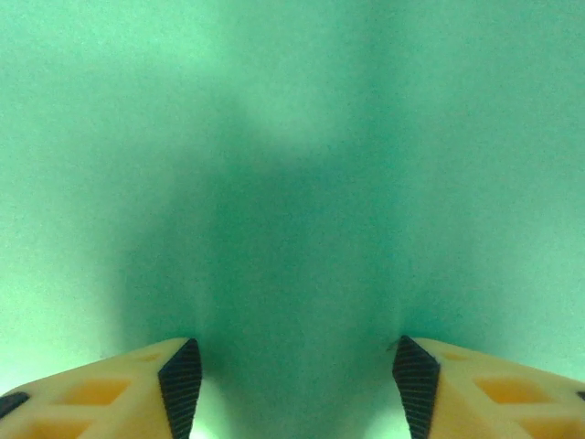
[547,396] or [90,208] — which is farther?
[90,208]

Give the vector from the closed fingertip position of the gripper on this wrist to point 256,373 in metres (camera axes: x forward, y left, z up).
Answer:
(0.001, 0.011, -0.005)

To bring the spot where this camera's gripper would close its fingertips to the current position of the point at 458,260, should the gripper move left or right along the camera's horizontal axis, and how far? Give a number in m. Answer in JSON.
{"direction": "right", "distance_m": 0.040}

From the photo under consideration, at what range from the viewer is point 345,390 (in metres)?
0.095

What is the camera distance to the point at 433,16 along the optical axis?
83 mm

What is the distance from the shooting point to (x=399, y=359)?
9.0 cm

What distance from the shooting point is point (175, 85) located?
3.36 inches

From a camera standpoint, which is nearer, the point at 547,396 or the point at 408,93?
the point at 547,396

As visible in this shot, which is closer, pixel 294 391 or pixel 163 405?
pixel 163 405

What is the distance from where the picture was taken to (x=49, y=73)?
0.085 m

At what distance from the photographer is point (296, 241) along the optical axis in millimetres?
90

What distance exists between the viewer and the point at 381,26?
83 mm

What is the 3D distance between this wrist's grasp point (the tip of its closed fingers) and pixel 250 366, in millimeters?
13

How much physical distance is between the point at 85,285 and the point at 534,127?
4.68 inches

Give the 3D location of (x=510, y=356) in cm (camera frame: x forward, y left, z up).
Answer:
(9.3, -5.7, -3.5)

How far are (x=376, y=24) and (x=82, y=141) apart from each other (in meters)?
0.076

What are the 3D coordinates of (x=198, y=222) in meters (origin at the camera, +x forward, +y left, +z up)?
(0.089, 0.024, 0.000)

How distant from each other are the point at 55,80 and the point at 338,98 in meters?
0.068

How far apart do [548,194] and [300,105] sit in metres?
0.065

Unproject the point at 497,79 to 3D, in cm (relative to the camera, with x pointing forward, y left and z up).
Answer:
(8.4, -4.9, 3.4)

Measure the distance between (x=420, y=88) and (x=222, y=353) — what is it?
0.083 metres

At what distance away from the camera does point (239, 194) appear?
8.8cm

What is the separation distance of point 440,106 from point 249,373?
0.272ft

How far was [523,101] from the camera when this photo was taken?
85 millimetres
